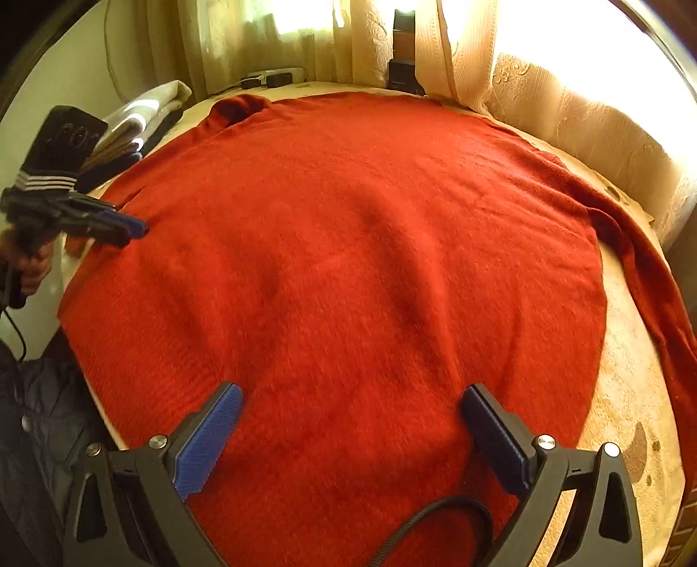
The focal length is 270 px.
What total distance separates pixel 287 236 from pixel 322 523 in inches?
6.09

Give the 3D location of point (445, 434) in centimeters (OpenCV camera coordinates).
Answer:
(3.9, 5.2, 9.8)

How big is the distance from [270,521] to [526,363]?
138 mm

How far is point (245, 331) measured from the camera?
125 millimetres

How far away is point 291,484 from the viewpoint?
88mm

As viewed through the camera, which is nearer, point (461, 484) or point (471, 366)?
point (461, 484)

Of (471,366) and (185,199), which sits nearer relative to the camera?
(471,366)

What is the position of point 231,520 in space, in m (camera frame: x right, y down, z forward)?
(-0.050, 0.087, 0.076)

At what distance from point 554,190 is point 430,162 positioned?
5.61 inches

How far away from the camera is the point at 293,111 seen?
315 mm

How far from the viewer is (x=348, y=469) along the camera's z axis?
0.092 m

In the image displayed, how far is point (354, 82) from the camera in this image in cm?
48.2

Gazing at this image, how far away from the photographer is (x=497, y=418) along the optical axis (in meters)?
0.080

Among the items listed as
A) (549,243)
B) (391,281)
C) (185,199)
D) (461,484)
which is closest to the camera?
(461,484)

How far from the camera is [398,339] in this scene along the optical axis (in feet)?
0.403

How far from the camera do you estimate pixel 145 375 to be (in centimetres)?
10.8

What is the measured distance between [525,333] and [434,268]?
2.51 inches

